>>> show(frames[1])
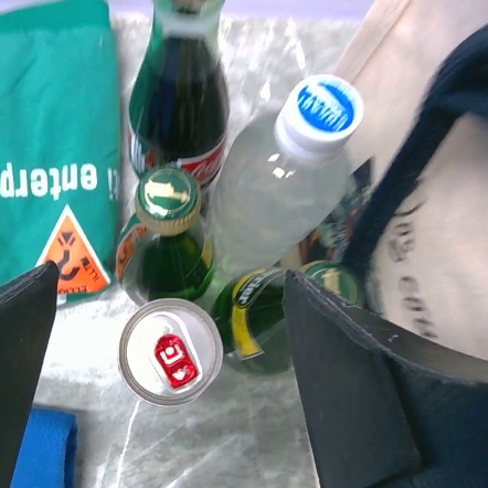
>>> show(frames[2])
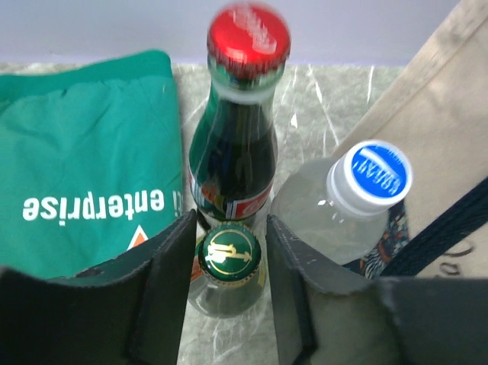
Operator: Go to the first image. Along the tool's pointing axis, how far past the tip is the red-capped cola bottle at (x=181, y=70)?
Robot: 85 mm
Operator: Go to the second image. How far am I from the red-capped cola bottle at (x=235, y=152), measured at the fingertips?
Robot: 34 mm
